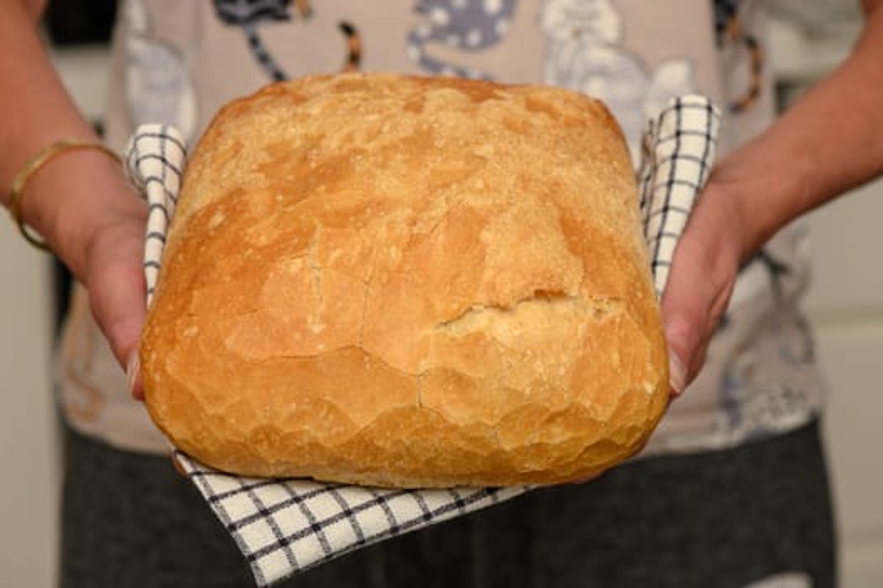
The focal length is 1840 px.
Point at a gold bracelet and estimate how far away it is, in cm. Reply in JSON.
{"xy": [32, 172], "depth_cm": 103.2}
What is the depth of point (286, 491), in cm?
85.5
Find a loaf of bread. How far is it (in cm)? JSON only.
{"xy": [408, 286], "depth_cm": 83.3}
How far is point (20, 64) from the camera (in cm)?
106.5
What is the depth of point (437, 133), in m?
0.883
